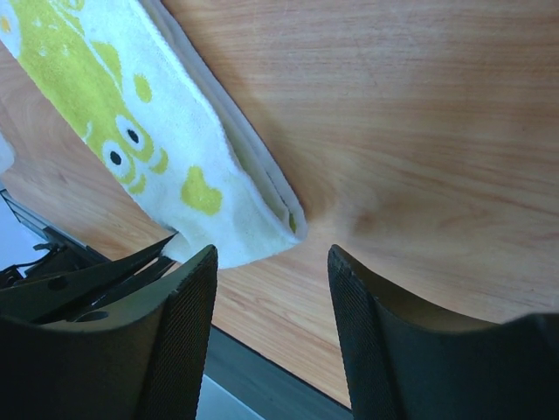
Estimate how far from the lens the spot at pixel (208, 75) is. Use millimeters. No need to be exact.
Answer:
143
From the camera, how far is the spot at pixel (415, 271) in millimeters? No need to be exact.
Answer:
137
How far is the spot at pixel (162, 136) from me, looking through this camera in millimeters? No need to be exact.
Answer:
171
